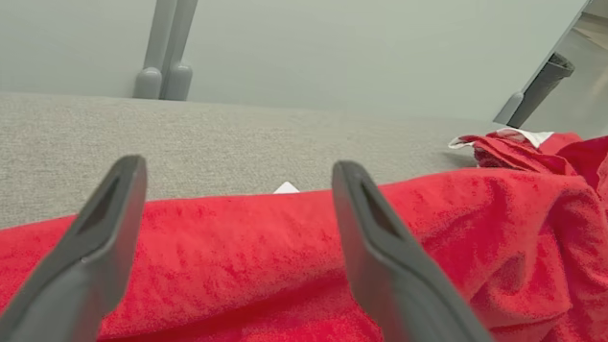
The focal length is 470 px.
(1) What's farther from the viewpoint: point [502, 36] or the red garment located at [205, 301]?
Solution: Point [502, 36].
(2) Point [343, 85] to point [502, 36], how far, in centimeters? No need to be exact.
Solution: ~38 cm.
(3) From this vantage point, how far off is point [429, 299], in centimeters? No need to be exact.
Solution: ~7 cm.
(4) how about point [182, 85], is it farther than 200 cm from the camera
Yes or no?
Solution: No.
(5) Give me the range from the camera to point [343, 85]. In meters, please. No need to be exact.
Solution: ~0.90 m.
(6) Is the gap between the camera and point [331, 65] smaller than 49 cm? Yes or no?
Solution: No.
